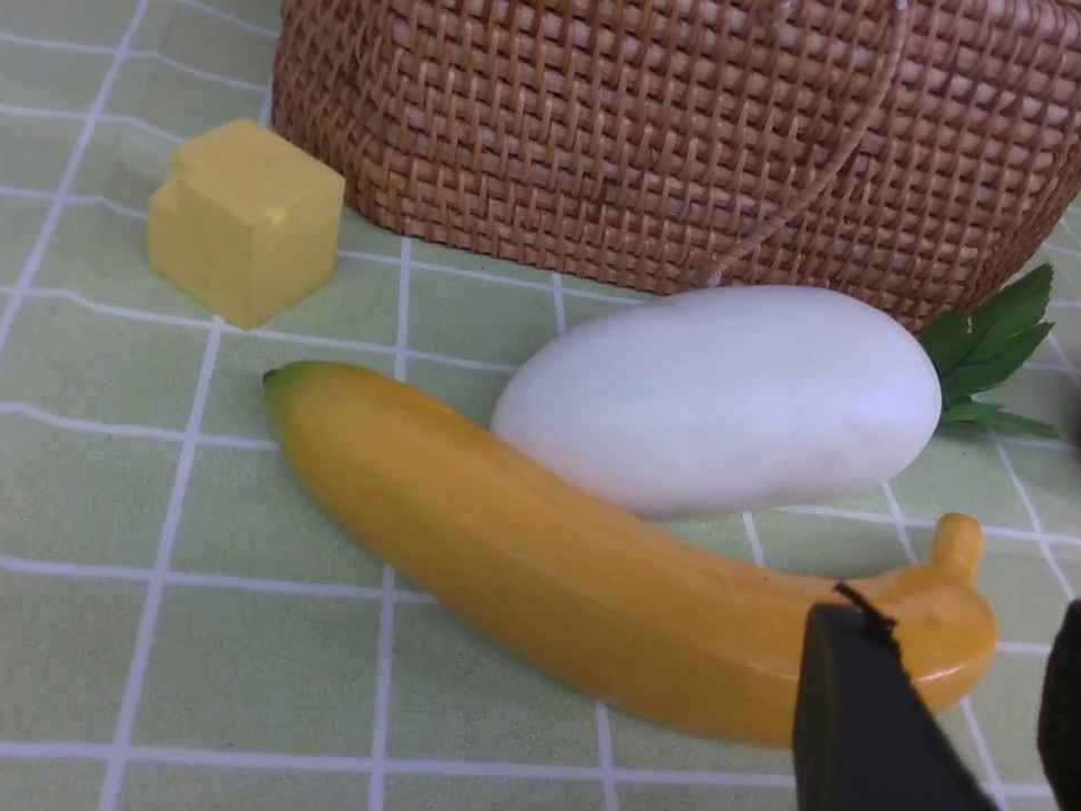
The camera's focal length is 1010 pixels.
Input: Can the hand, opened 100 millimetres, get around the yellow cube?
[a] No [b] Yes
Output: [b]
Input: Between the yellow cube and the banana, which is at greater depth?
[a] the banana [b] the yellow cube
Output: [b]
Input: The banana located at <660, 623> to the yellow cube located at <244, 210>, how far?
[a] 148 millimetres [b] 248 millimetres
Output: [a]
